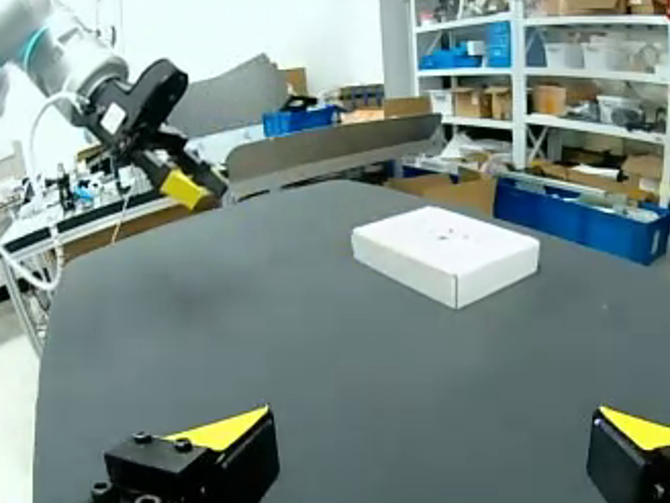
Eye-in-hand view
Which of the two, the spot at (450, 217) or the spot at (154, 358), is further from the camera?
spot at (450, 217)

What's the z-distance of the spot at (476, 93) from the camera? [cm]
312.2

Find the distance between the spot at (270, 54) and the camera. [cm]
343.0

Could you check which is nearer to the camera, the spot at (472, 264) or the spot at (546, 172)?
spot at (472, 264)

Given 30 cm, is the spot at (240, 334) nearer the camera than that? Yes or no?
no

